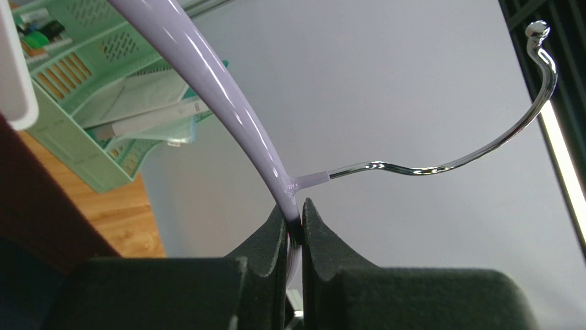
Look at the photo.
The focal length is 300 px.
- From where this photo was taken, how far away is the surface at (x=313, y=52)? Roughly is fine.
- About 72 cm.
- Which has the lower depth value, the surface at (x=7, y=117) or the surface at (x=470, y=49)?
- The surface at (x=7, y=117).
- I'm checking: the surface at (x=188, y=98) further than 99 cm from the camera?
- Nope.
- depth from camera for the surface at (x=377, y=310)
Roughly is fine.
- About 3 cm.
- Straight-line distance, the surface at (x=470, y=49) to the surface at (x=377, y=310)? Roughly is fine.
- About 79 cm.
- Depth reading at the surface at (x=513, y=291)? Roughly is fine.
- About 3 cm.
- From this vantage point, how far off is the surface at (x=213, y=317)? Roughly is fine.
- About 3 cm.
